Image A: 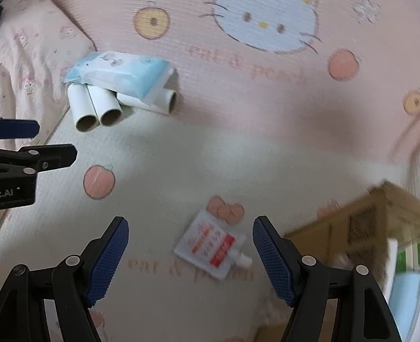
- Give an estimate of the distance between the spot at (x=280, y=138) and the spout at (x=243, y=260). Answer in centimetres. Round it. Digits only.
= 23
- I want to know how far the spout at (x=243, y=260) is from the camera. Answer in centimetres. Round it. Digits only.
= 26
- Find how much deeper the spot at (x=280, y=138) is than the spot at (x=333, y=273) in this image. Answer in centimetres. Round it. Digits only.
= 30
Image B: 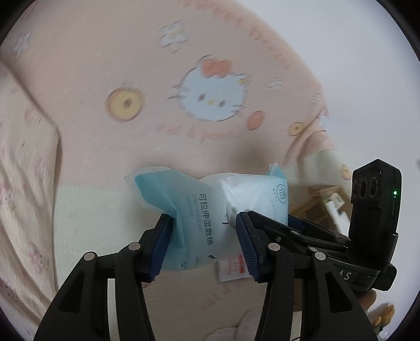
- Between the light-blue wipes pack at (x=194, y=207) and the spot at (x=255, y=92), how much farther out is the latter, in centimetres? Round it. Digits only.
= 26
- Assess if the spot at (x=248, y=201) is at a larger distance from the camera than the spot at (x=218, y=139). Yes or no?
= no
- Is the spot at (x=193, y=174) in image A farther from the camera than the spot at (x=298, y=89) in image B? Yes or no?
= no
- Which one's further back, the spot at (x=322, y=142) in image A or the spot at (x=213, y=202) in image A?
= spot at (x=322, y=142) in image A
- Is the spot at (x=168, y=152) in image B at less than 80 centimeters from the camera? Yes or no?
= yes
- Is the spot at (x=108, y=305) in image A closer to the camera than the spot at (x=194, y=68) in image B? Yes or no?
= yes
